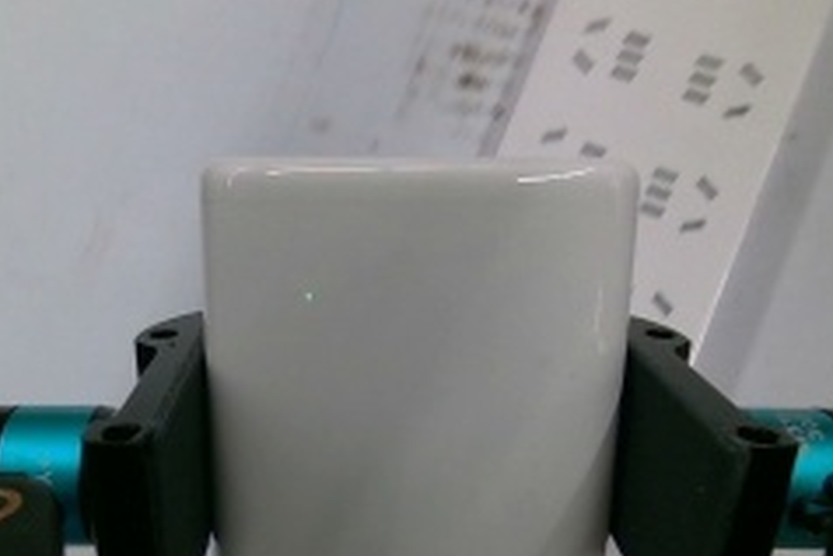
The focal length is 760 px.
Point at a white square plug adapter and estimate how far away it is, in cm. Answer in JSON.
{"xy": [421, 278], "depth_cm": 8.5}
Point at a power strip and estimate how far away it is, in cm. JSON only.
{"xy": [684, 33], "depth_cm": 25.7}
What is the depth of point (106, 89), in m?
0.32
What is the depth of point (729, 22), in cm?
25.6
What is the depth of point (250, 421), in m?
0.09
